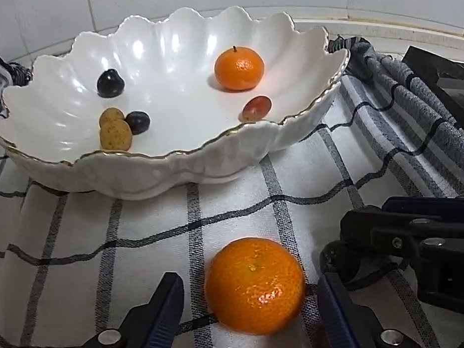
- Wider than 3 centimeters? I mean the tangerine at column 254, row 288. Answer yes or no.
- yes
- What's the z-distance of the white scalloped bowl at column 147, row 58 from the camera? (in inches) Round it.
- 12 inches.
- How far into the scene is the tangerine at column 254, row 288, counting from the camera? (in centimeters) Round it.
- It's 12 centimeters away.
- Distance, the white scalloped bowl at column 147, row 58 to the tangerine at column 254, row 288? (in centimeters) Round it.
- It's about 29 centimeters.
